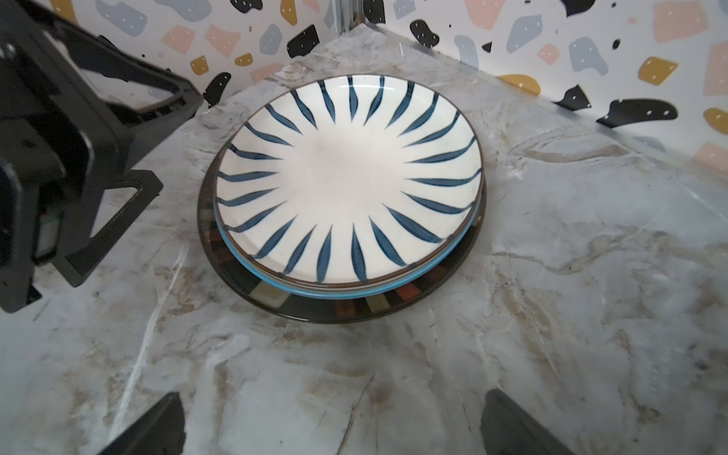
In this picture, how far from the camera is point (x=80, y=272), in mm? Just the number.
Answer: 146
Where along the depth axis is point (x=43, y=67), counting from the camera, in mm? Just the number.
Answer: 91
Q: distance between the dark-rimmed plate at (x=329, y=311) and point (x=588, y=395), in mm? Just the number.
Answer: 152
From the camera, how far is point (x=558, y=360), in mm? Just the number.
Answer: 192
Looking at this photo, what's the depth of the dark-rimmed plate at (x=329, y=311), in mm? Just the number.
Answer: 182
For this image, determine the depth of point (x=449, y=229). (Unit: mm) Just the number.
Answer: 203
What is the distance between the camera and point (x=588, y=395), in mm? Just the number.
Answer: 182
